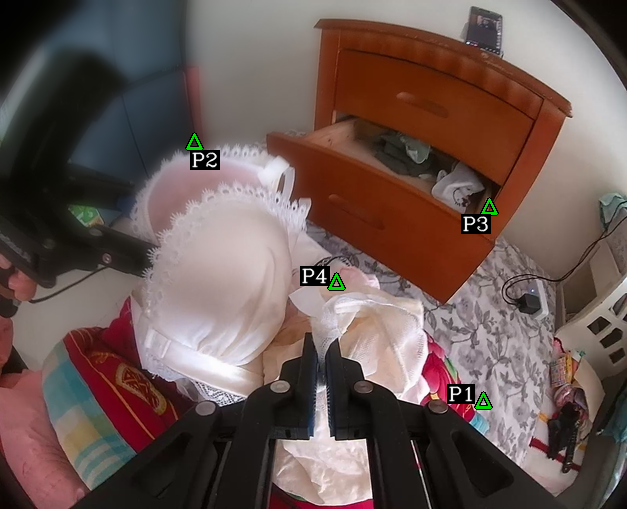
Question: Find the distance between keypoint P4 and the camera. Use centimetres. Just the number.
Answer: 22.5

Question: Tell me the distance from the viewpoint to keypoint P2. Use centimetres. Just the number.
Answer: 136.7

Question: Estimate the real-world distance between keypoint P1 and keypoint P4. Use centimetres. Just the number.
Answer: 43.3

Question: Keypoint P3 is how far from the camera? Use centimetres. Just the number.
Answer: 36.8

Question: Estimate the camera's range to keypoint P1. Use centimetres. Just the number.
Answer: 36.1

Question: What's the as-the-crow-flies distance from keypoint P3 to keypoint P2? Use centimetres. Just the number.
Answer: 177.4

